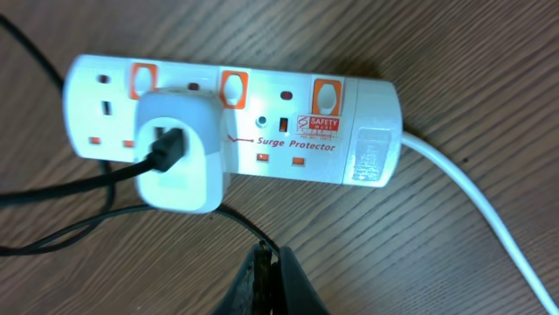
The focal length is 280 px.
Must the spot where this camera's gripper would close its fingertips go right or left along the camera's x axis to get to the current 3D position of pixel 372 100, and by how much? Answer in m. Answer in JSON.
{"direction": "right", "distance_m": 0.055}

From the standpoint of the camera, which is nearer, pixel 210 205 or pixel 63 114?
pixel 210 205

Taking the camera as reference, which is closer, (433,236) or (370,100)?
(370,100)

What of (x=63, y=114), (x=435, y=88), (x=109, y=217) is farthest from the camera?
(x=109, y=217)

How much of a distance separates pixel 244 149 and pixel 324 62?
0.07m

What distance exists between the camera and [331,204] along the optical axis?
214mm

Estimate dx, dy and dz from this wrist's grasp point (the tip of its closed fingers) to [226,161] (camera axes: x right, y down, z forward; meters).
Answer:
(-0.029, -0.032, 0.073)

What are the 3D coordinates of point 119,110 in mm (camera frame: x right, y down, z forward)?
(-96, -28, 172)

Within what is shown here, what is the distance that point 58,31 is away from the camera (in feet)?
0.61

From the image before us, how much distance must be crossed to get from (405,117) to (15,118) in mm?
281

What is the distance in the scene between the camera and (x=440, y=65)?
6.92 inches

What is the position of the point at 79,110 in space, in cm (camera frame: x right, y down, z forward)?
(-12.2, -2.8, 17.4)

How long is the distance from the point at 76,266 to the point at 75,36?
19.7 centimetres

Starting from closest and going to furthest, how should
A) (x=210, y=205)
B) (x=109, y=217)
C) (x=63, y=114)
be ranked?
(x=210, y=205)
(x=63, y=114)
(x=109, y=217)

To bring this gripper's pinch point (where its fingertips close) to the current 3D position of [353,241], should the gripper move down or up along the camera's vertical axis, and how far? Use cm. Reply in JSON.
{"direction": "down", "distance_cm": 3.2}

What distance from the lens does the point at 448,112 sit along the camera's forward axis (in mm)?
185

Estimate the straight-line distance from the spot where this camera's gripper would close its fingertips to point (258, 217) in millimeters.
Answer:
129

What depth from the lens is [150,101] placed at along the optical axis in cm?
14.1

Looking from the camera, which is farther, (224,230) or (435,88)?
(224,230)

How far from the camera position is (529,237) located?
0.21 metres

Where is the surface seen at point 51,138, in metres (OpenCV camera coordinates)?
(-0.170, -0.013, 0.212)

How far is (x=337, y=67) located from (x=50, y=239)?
0.899 feet

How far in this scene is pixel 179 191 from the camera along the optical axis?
0.15 m

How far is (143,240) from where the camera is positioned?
0.780ft

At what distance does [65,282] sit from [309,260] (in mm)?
227

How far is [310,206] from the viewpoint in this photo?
21.5 centimetres

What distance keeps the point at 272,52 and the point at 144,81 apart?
0.08m
